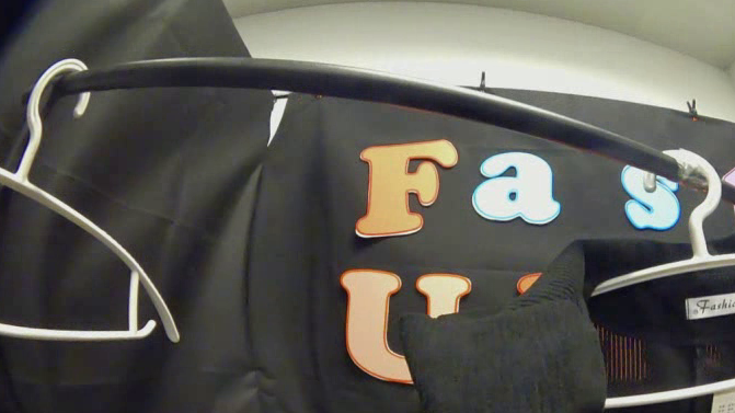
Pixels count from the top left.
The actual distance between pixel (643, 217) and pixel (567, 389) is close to 84.4 cm.
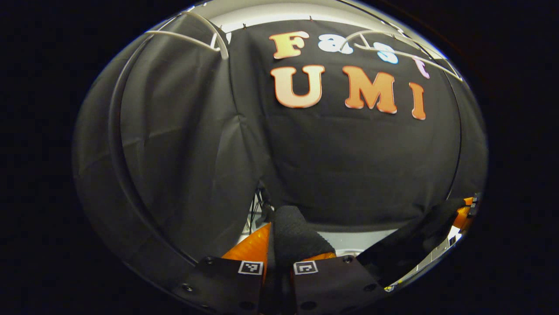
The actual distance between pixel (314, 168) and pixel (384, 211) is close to 74.1 cm.
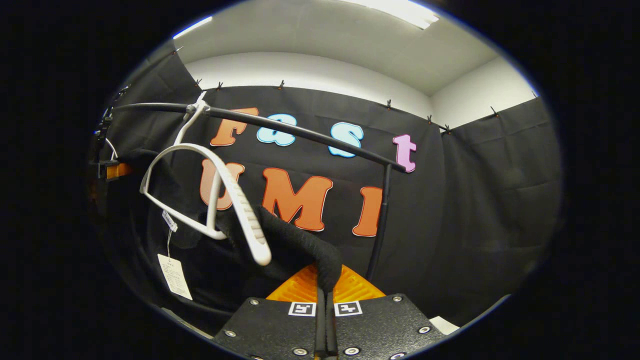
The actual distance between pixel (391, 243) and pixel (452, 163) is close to 82.2 cm.
